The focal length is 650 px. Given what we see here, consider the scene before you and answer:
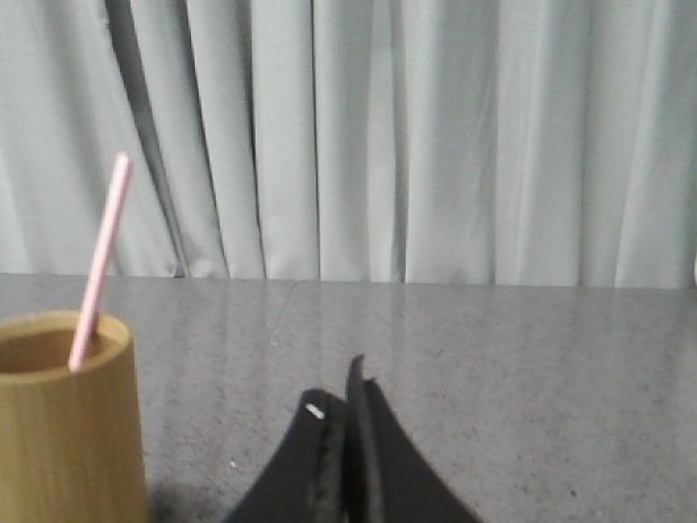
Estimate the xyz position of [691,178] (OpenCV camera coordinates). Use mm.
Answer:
(396, -96, 769)

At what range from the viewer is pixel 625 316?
716mm

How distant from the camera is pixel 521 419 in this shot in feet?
1.65

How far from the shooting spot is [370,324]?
0.69 m

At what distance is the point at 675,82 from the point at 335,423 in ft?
2.50

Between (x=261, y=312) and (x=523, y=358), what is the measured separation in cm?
28.5

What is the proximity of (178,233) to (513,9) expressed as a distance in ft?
1.57

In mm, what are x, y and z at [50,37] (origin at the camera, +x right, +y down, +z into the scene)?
(-347, -261, 752)

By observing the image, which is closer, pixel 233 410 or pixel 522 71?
pixel 233 410

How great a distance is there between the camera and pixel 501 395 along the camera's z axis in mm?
541

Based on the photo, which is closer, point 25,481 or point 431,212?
point 25,481

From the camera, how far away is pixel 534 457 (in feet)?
1.49

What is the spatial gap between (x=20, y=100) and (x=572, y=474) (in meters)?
0.73

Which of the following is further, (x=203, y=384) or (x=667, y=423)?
(x=203, y=384)

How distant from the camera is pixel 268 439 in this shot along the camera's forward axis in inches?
18.67

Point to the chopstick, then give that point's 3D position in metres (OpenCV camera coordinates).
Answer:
(99, 261), at (-0.136, 0.000, 0.352)

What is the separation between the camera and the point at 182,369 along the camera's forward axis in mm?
583

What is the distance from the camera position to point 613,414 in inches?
20.25
